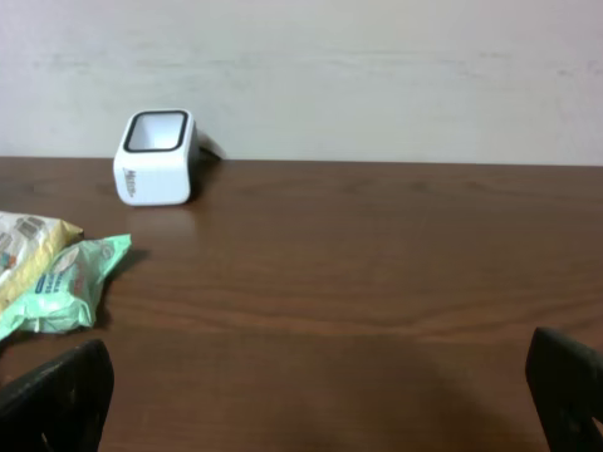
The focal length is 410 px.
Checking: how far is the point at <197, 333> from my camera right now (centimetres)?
32.5 centimetres

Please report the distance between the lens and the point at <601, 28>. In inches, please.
18.7 inches

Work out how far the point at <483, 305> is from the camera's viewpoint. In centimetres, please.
33.7 centimetres

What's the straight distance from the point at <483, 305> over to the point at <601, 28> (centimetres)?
39.5 centimetres

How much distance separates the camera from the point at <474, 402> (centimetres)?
26.3 centimetres

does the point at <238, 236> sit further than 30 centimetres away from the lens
yes

